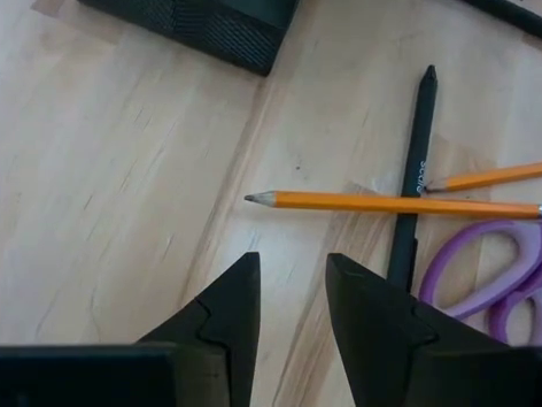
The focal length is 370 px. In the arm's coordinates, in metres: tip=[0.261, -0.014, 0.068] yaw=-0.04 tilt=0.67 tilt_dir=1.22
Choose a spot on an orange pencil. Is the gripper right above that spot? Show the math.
Orange pencil: pixel (275, 199)
Where the gripper would land: (250, 285)
Offset right in the image ≈ 0.006 m
Offset up in the image ≈ 0.034 m
Image right, in the arm's axes = (cos(yaw), sin(yaw)) = (cos(-0.04), sin(-0.04)) = (0.999, -0.040)
Image up, in the arm's axes = (-sin(yaw), cos(yaw)) = (0.040, 0.999)
Move = offset right × image right + offset up × image up = 0.006 × (0.999, -0.040) + 0.034 × (0.040, 0.999) = (0.007, 0.034) m
Target = tip + move = (0.261, -0.014) + (0.007, 0.034) = (0.268, 0.020) m
Length of the move = √(0.007² + 0.034²) = 0.035 m
Lined up (within 0.02 m)? 0.035 ≥ 0.02, so no
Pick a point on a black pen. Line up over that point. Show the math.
Black pen: pixel (400, 276)
Where the gripper would land: (250, 285)
Offset right in the image ≈ 0.074 m
Offset up in the image ≈ 0.004 m
Image right, in the arm's axes = (cos(yaw), sin(yaw)) = (cos(-0.04), sin(-0.04)) = (0.999, -0.040)
Image up, in the arm's axes = (-sin(yaw), cos(yaw)) = (0.040, 0.999)
Move = offset right × image right + offset up × image up = 0.074 × (0.999, -0.040) + 0.004 × (0.040, 0.999) = (0.074, 0.001) m
Target = tip + move = (0.261, -0.014) + (0.074, 0.001) = (0.335, -0.013) m
Length of the move = √(0.074² + 0.001²) = 0.074 m
Lined up to begin with (within 0.02 m)? 0.074 ≥ 0.02, so no
